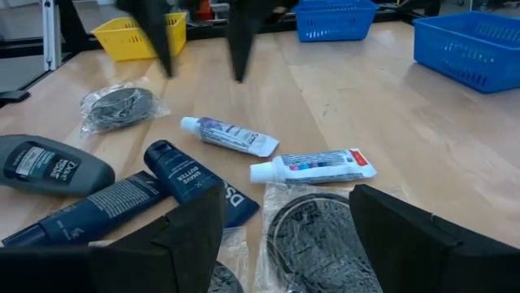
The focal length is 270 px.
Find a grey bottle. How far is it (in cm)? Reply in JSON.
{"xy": [47, 167], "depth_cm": 21.3}
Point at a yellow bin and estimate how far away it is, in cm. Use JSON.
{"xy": [122, 37], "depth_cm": 47.1}
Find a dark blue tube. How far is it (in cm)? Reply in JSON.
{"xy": [85, 220], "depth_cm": 18.1}
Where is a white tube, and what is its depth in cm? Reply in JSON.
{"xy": [219, 133], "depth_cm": 25.8}
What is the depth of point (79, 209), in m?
0.18
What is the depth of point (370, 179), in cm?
22.0
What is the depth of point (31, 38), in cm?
57.3
